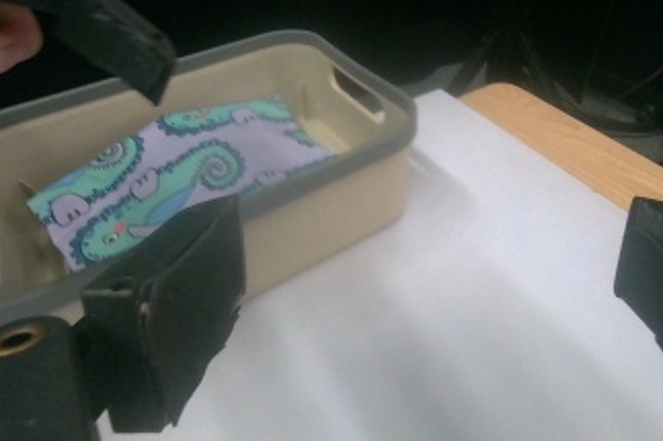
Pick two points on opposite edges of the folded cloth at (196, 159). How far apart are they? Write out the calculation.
True span ~ 19.0 cm
Edges: (46, 227), (289, 118)
Apparent span = sqrt((289 - 46)**2 + (227 - 118)**2) = 266 px
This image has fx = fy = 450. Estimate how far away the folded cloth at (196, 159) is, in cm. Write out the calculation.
Distance from the camera = focal length * true span / apparent span = 450 * 19.0 / 266 = 32.1 cm
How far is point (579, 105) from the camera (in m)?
1.35
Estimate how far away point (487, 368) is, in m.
0.26
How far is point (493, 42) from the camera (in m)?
1.33
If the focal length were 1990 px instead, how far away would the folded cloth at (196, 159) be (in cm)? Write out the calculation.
Distance from the camera = focal length * true span / apparent span = 1990 * 19.0 / 266 = 142.1 cm
